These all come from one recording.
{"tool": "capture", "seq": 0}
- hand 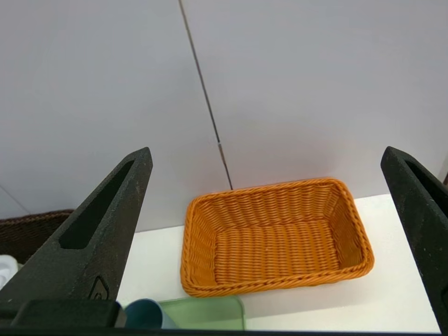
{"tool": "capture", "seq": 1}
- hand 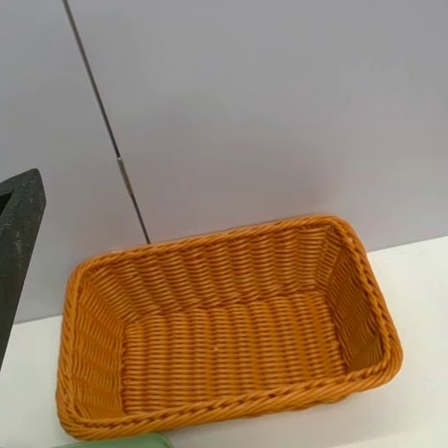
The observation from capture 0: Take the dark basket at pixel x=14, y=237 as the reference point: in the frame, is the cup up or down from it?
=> Down.
